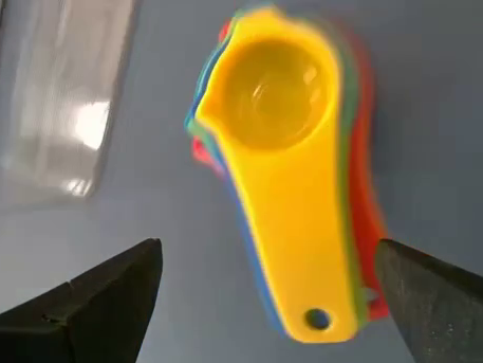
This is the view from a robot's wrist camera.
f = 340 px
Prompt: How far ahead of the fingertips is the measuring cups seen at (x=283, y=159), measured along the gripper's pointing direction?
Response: Still 1.3 inches.

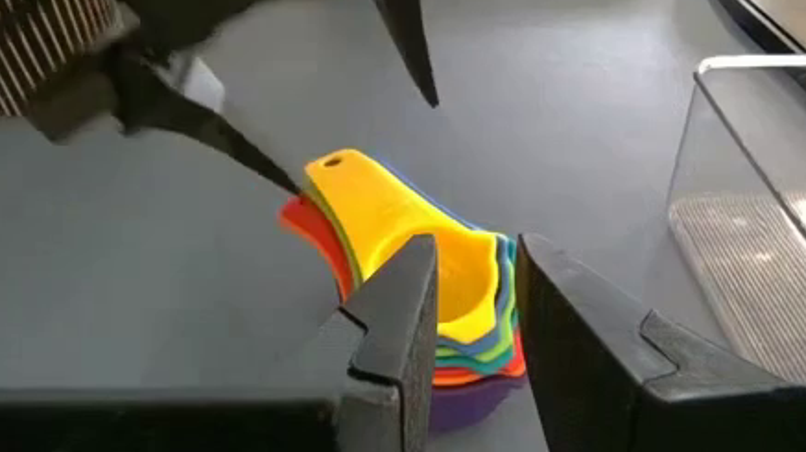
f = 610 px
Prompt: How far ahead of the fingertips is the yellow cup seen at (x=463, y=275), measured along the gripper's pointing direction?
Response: Still 4.9 inches.

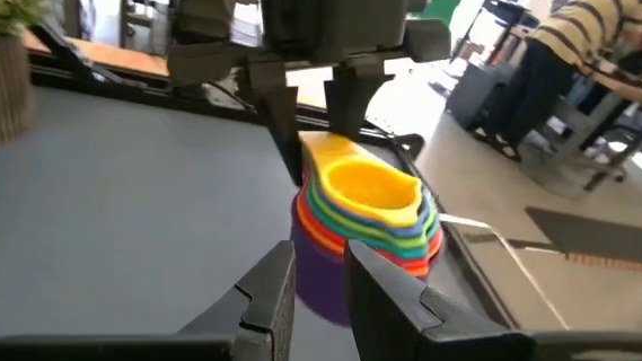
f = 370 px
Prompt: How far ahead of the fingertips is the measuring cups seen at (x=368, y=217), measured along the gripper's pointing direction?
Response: Still 2.6 inches.

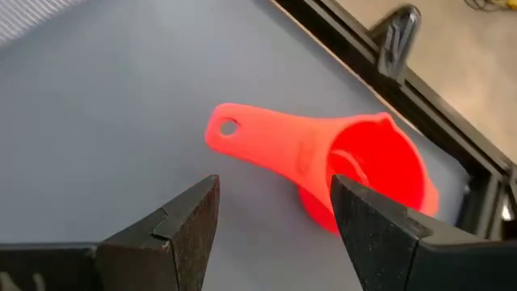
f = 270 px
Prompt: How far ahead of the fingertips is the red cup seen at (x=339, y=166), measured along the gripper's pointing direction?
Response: Still 3.1 inches.

